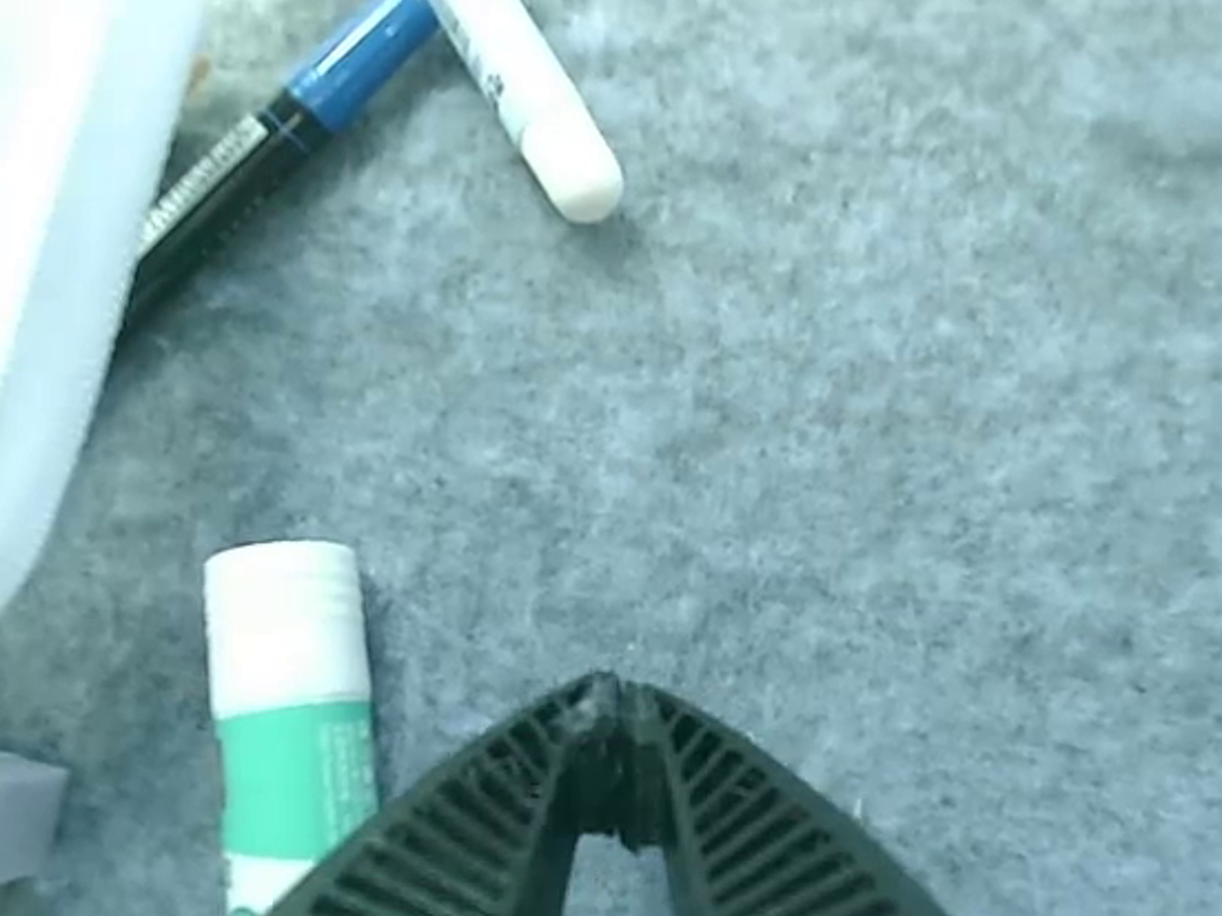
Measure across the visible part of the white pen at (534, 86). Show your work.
Real size ≈ 1.1 cm
Opposite edges: (497, 110), (563, 69)
Size in pixels = √((563 − 497)² + (110 − 69)²) = 78 px
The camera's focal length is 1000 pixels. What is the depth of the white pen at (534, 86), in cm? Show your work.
Depth = focal length × real size ÷ size in pixels = 1000 × 1.1 ÷ 78 = 14.1 cm
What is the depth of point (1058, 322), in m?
0.142
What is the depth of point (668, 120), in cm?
15.4
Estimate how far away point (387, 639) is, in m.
0.146
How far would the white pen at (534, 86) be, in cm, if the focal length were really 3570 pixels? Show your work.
Depth = focal length × real size ÷ size in pixels = 3570 × 1.1 ÷ 78 = 50.3 cm
